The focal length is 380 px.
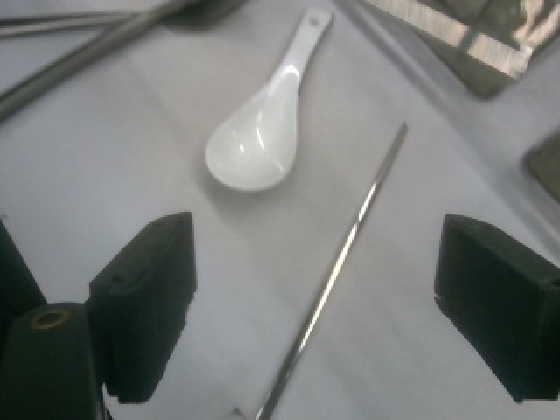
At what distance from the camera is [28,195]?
0.632ft

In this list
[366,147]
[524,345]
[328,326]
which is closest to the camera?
[524,345]

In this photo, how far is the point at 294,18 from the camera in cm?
23.2

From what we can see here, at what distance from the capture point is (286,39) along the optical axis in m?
0.228

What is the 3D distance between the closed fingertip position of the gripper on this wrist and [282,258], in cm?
8.1

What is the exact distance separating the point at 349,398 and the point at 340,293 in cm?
4.8

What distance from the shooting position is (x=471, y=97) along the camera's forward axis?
22.3 cm

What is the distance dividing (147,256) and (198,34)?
0.188 metres

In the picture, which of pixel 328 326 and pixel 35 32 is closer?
pixel 328 326

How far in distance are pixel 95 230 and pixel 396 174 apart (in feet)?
0.522

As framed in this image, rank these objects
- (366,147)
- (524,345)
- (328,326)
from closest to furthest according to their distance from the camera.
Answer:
(524,345) < (328,326) < (366,147)

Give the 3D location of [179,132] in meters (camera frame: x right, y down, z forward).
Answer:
(-0.055, -0.042, 0.207)

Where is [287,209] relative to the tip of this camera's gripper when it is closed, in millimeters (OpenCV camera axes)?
(-5, -7, 86)

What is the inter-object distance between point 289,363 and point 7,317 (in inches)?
7.31

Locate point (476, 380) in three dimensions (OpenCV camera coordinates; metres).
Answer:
(0.094, 0.081, 0.179)

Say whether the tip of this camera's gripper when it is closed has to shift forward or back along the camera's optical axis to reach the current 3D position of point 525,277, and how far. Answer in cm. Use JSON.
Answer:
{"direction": "back", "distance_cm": 4.3}

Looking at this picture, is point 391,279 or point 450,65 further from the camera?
point 450,65

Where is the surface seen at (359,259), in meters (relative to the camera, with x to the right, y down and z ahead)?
(0.040, 0.025, 0.193)

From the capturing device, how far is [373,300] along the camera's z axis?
187 mm

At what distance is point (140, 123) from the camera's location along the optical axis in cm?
20.7

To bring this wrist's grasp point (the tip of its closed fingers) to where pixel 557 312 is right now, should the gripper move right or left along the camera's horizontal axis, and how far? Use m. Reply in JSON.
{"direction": "right", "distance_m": 0.039}

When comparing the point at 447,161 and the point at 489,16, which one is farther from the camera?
the point at 447,161

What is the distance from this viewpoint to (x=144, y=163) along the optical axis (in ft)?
0.659

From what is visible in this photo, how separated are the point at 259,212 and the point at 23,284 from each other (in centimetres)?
16.8

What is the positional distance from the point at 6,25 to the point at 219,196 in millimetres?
164

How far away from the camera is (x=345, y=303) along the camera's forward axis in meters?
0.186

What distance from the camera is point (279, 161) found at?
19.0 centimetres
